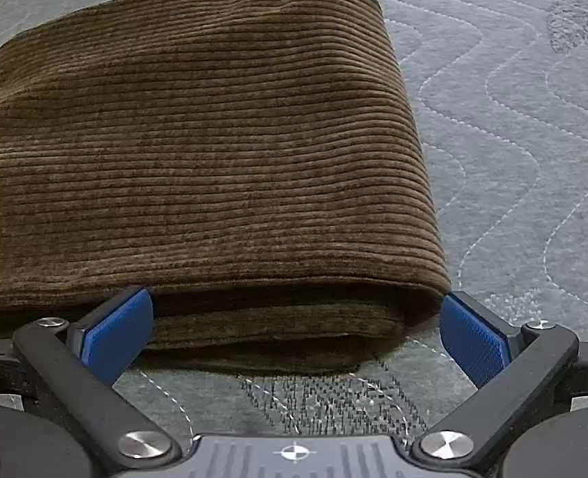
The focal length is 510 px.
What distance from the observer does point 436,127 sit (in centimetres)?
32.9

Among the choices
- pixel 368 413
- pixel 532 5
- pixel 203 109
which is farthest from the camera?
pixel 532 5

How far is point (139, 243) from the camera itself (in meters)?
0.242

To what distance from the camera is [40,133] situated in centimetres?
27.5

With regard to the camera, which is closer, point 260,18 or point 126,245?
point 126,245

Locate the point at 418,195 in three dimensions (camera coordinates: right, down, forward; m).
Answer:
(0.061, -0.020, 0.245)

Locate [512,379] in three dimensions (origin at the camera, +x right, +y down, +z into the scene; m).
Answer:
(0.036, 0.024, 0.077)

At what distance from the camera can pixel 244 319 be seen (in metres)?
0.234

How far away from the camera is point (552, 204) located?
28.2 centimetres

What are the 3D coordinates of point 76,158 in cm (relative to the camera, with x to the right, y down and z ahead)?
(-12.0, -4.2, 26.3)

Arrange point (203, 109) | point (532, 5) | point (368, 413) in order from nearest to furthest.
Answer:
point (368, 413), point (203, 109), point (532, 5)

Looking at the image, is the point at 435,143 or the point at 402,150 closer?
the point at 402,150

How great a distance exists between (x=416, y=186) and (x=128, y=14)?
0.225 meters

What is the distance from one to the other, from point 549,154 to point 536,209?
4.8 centimetres

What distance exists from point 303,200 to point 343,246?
0.106 ft

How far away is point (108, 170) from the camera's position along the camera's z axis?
0.849 feet

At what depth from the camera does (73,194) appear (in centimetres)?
25.3

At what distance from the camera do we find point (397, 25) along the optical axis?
1.307 feet

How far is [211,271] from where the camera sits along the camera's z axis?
0.736ft

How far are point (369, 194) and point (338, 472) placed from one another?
19.2 cm

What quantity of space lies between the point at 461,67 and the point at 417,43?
46 mm

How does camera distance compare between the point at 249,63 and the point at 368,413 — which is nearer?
the point at 368,413

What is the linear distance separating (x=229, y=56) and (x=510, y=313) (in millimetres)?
214
